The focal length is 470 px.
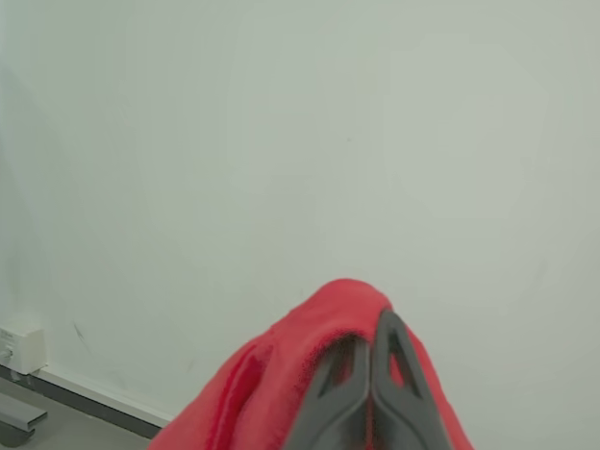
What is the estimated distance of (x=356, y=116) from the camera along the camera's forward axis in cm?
63.1

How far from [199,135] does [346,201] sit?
9.95 inches

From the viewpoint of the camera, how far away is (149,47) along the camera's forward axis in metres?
0.77

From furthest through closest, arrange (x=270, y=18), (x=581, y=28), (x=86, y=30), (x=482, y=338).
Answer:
(x=86, y=30), (x=270, y=18), (x=482, y=338), (x=581, y=28)

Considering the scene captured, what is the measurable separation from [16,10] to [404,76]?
68.0cm

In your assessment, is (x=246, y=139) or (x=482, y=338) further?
(x=246, y=139)

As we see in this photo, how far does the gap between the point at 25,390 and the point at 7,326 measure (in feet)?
0.47

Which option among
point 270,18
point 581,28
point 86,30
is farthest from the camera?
point 86,30

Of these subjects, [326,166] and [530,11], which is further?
[326,166]

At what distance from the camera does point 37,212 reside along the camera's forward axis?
3.145 feet

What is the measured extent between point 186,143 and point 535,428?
0.66 meters

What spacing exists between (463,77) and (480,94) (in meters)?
0.03

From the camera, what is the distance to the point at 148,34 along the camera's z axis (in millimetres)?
770

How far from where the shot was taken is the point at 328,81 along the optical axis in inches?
25.31

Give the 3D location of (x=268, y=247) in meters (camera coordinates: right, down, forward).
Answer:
(-0.048, 0.035, 0.725)

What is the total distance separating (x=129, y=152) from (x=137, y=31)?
0.18 metres

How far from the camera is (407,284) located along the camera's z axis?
2.055 ft

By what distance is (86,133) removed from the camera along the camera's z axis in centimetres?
86.4

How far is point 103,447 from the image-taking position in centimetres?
89.6

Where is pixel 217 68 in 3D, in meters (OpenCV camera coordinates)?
(-0.113, -0.216, 0.722)

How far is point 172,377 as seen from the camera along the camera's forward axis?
0.87 metres

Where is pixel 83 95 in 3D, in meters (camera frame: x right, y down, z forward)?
(-0.347, -0.204, 0.854)

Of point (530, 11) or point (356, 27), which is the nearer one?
point (530, 11)
